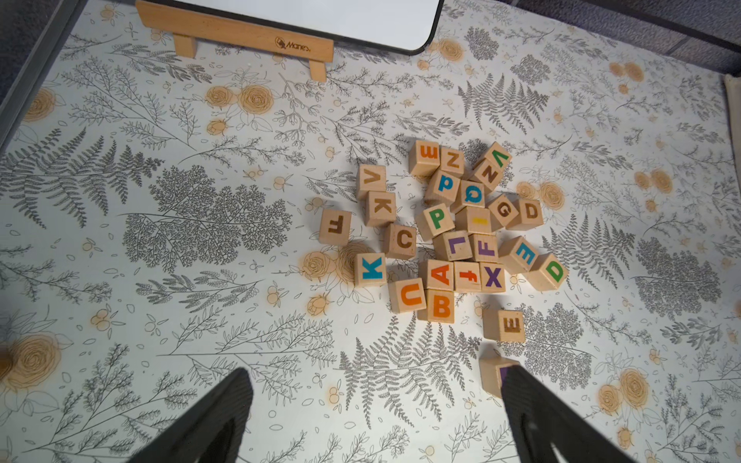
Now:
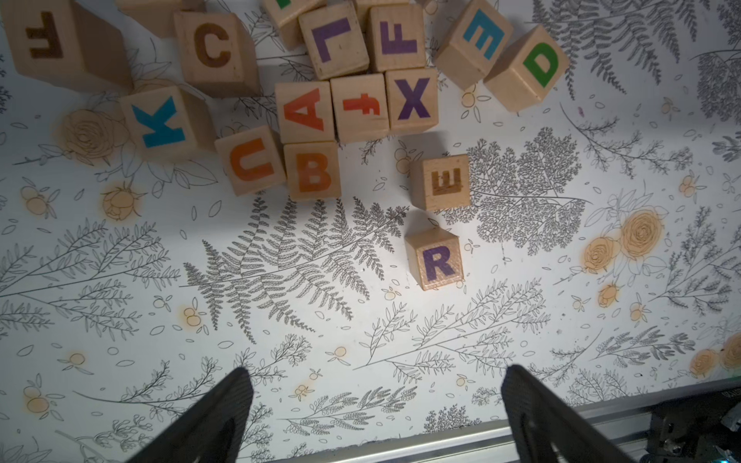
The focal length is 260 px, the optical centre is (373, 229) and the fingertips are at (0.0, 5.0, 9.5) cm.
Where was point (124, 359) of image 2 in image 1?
[276, 423]
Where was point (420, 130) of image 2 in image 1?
[493, 293]
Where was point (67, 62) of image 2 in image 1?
[342, 236]
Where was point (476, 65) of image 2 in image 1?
[523, 266]
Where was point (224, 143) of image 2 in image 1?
[400, 283]
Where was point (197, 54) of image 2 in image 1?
[397, 241]
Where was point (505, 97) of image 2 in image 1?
[534, 283]
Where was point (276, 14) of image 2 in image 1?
[433, 230]
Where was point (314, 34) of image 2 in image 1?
[449, 241]
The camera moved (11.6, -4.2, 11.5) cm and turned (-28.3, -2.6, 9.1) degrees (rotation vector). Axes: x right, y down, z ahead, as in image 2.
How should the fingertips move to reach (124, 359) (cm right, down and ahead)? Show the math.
In image 1: (276, 423)
Lens distortion: small
With the camera's turn undone = (276, 423) rotated by (28.3, 2.6, -9.1) degrees = (323, 275)
Disparity in x = 323 − 124 = 199 px
Pixels from centre = 323 − 373 = -50 px
Depth = (focal length × move right − pixels from centre × move ahead) / disparity = (260 × 11.6 − (-50) × 11.5) / 199 = (3016 − (-575)) / 199 = 3591 / 199 = 18.0 cm
Right of the camera ≈ -17.3 cm
Down from the camera ≈ 8.4 cm
From the fingertips = (right, down, depth) − fingertips = (-17.3, 8.4, 18.0) − (0.0, 5.0, 9.5) = (-17.3, 3.4, 8.5) cm
Would the fingertips close on that exact spot? no
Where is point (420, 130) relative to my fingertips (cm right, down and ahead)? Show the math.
In image 1: (493, 293)
Lens distortion: small
With the camera's turn undone = (493, 293) rotated by (28.3, 2.6, -9.1) degrees = (509, 140)
Disparity in x = 509 − 420 = 89 px
Pixels from centre = 509 − 373 = 136 px
Depth = (focal length × move right − pixels from centre × move ahead) / disparity = (260 × 11.6 − 136 × 11.5) / 89 = (3016 − 1564) / 89 = 1452 / 89 = 16.3 cm
Right of the camera ≈ 3.0 cm
Down from the camera ≈ -5.9 cm
From the fingertips = (right, down, depth) − fingertips = (3.0, -5.9, 16.3) − (0.0, 5.0, 9.5) = (3.0, -10.9, 6.8) cm
Would the fingertips close on that exact spot? no
